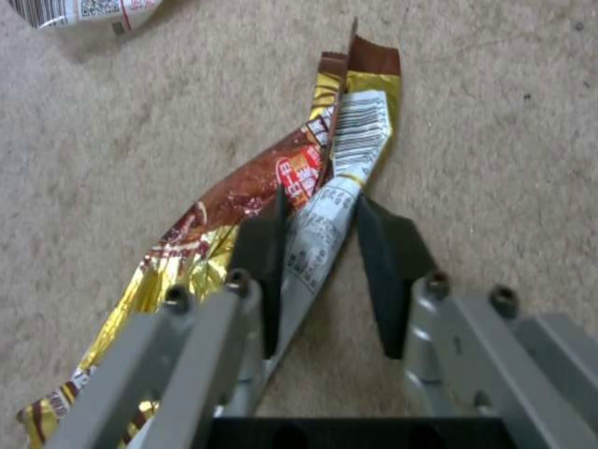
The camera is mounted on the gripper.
Of the spot at pixel 580,52 and the spot at pixel 142,265, the one with the larger depth is the spot at pixel 580,52.
The camera's distance to the spot at pixel 42,302 comes out to 0.138 m.
The z-distance from the camera to the snack wrapper located at 299,205 is 0.121 m.
Measured from the camera, the spot at pixel 237,92 is 0.156 m away.
The image puts the spot at pixel 103,252 at a depth of 0.141 m.
The depth at the spot at pixel 438,46 is 0.152 m.
